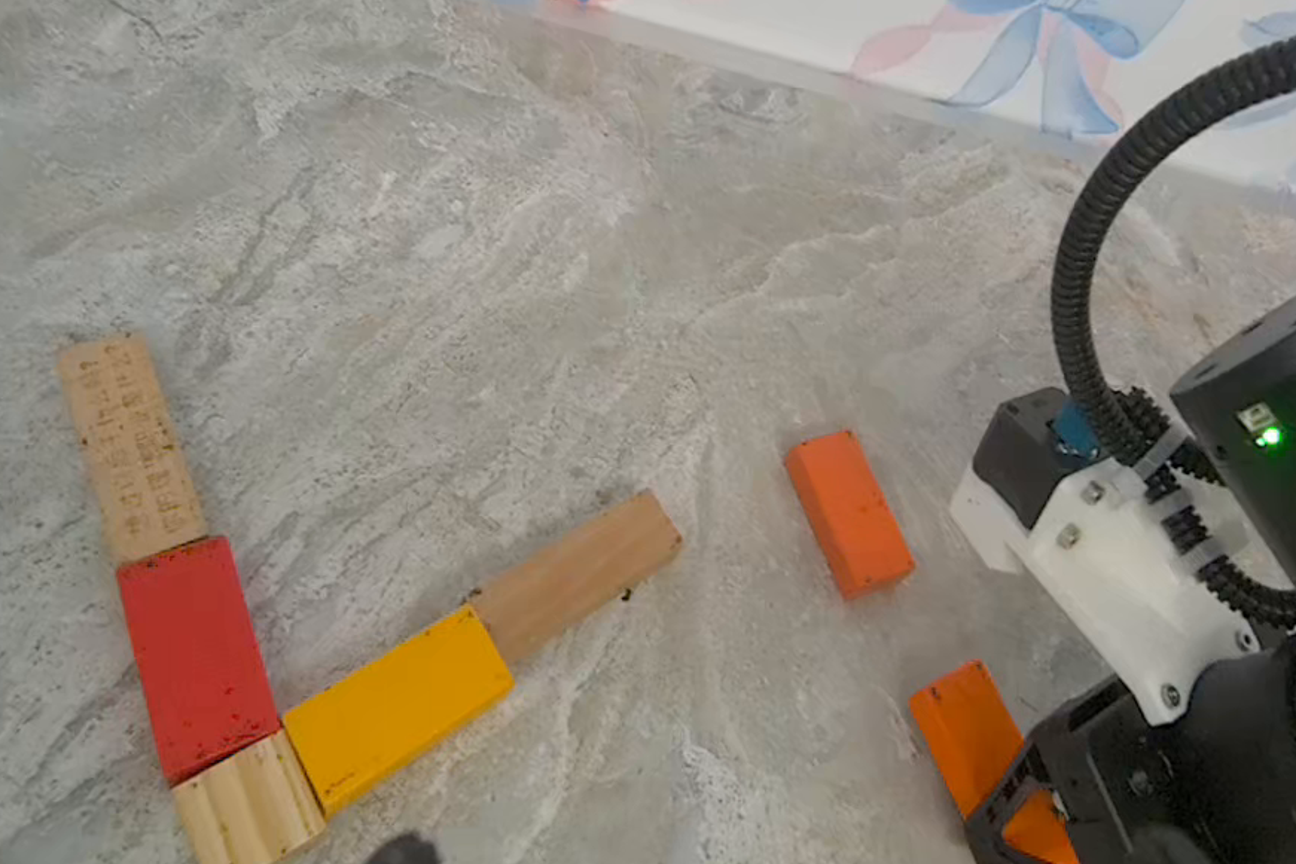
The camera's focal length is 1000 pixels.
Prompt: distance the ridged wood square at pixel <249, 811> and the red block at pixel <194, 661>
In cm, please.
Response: Roughly 4.3 centimeters.

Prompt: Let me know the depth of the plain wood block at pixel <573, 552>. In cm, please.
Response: Roughly 34.6 centimeters.

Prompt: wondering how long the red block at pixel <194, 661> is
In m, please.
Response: Roughly 0.059 meters.

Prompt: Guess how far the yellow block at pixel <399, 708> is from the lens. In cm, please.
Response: Roughly 29.8 centimeters.

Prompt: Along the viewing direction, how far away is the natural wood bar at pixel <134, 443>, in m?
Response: Roughly 0.311 meters.

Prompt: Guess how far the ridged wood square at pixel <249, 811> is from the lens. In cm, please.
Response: Roughly 27.1 centimeters.

